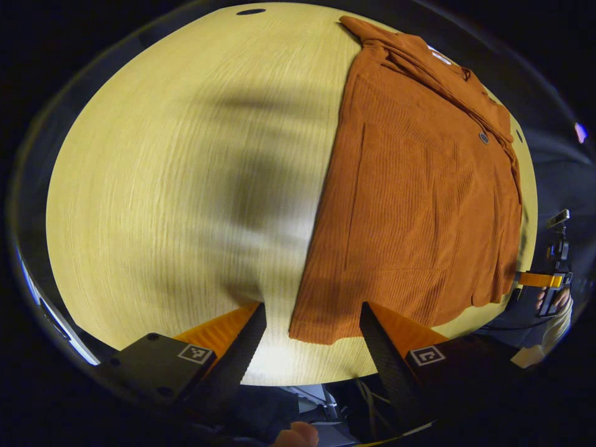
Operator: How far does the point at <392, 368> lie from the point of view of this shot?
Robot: 6.4 centimetres, roughly.
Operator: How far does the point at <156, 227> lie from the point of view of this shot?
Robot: 13.3 centimetres, roughly.
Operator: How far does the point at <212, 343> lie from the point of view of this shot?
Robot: 8.2 centimetres, roughly.
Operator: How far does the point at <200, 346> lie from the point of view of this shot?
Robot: 7.2 centimetres, roughly.
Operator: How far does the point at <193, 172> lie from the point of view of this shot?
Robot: 13.6 centimetres, roughly.
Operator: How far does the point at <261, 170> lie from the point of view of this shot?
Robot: 14.6 centimetres, roughly.
